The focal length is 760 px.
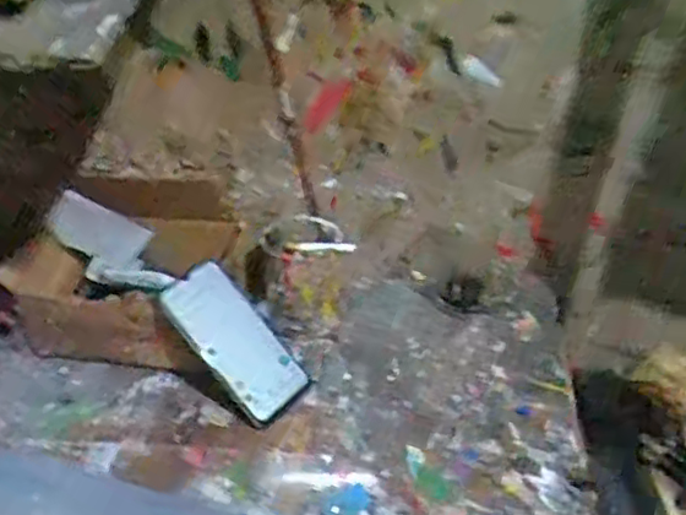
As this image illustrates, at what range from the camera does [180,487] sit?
63.9 centimetres

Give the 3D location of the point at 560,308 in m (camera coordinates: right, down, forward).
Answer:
(0.244, 0.057, 0.853)

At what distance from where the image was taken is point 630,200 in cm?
76.1

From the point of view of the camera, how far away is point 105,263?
845 millimetres

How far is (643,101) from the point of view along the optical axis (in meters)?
0.73

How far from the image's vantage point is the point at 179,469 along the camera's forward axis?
65.1 cm

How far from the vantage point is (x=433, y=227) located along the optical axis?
2.769 feet

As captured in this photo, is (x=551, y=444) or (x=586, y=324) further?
(x=586, y=324)

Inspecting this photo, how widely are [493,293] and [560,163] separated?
15.2 centimetres

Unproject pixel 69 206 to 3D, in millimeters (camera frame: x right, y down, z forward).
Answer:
(-291, -54, 799)

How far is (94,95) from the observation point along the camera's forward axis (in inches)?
30.29

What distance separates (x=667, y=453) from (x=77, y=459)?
54.0 cm

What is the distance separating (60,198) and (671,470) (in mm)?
664

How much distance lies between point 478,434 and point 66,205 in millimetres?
480

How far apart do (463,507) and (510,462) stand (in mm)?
59

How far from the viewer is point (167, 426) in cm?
69.3

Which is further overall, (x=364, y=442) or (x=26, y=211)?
(x=26, y=211)

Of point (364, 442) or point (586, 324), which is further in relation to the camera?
point (586, 324)

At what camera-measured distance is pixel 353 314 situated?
31.17 inches

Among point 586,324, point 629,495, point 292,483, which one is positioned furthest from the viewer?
point 586,324

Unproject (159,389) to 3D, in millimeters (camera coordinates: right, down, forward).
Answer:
(-175, 126, 720)

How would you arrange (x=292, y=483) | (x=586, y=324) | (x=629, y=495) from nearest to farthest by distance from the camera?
(x=292, y=483), (x=629, y=495), (x=586, y=324)

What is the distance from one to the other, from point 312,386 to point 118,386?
0.624 feet
